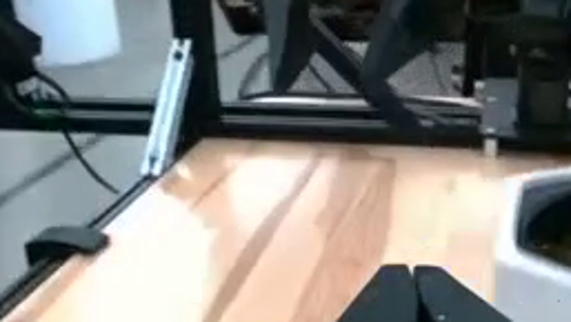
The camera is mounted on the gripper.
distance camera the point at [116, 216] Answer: I'd estimate 0.627 meters.
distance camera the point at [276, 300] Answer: I'd estimate 0.483 meters.
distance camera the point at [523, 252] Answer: I'd estimate 0.253 meters.
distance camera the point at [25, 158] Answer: I'd estimate 3.489 meters.
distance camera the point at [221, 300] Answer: I'd estimate 0.488 meters.
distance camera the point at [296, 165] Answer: I'd estimate 0.713 meters.
